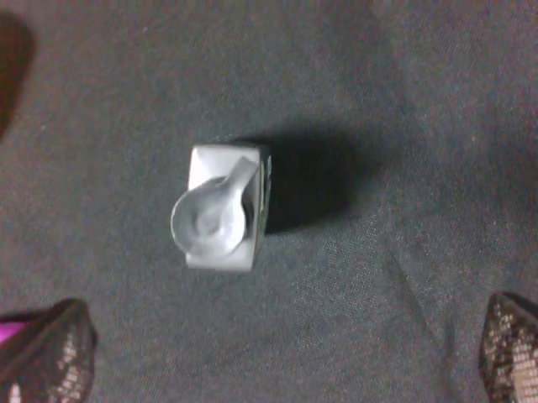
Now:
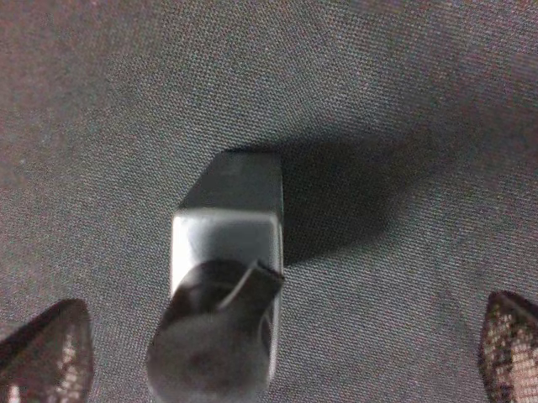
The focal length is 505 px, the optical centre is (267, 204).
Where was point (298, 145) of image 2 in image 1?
[283, 138]
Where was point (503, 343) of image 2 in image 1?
on the gripper
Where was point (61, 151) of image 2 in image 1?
[107, 134]
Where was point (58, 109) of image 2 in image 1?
[108, 102]
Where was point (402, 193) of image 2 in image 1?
[360, 178]
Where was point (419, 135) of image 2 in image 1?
[373, 135]
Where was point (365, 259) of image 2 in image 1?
[332, 231]
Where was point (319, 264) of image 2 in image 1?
[297, 234]
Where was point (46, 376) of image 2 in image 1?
on the gripper
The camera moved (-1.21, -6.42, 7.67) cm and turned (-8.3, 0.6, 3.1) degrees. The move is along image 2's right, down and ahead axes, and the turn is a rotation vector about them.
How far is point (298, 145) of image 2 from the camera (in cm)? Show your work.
Match in image 1: (283, 138)
Lens distortion: small
With the camera's turn undone = (283, 138) rotated by (8.3, -0.6, -3.1) degrees = (272, 61)
Shift in y = 61 - 145 = -84 px
Pixels from centre = 61 - 204 = -143 px
Depth = (focal length × move down - pixels from centre × move ahead) / shift = (505 × (-6.42) - (-143) × 7.67) / (-84) = (-3242.1 - (-1096.81)) / (-84) = -2145.29 / (-84) = 25.5 cm
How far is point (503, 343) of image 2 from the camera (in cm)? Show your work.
Match in image 1: it moves with the camera, so can't triangulate
Depth ≈ 11.5 cm
